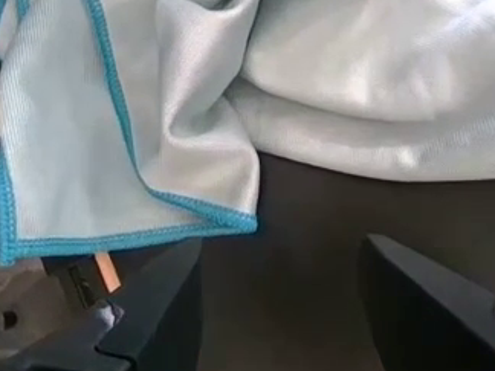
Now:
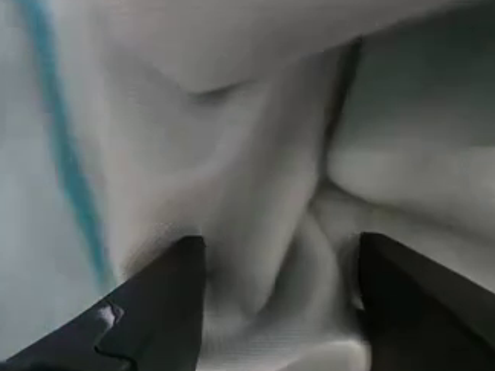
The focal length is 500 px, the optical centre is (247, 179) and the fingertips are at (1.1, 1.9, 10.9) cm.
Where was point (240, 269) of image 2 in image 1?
[194, 105]
